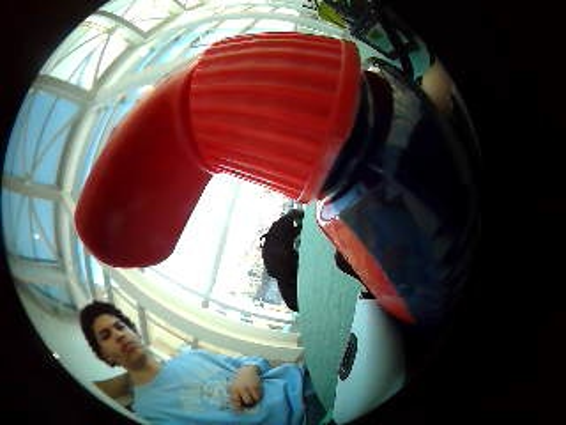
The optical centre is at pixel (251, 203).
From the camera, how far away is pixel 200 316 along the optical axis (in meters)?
1.06

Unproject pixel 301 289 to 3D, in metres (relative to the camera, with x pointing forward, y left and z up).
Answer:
(0.347, -0.149, -0.255)

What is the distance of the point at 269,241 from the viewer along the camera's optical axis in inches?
32.25

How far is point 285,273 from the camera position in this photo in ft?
2.28

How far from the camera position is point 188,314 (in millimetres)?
1027

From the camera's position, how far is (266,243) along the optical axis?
32.69 inches

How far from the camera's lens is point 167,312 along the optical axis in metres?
0.98

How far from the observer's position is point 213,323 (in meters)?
1.01

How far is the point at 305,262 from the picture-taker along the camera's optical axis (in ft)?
1.30

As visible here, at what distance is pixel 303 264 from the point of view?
0.41m

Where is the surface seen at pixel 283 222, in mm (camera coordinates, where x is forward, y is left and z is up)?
(836, -204, -118)
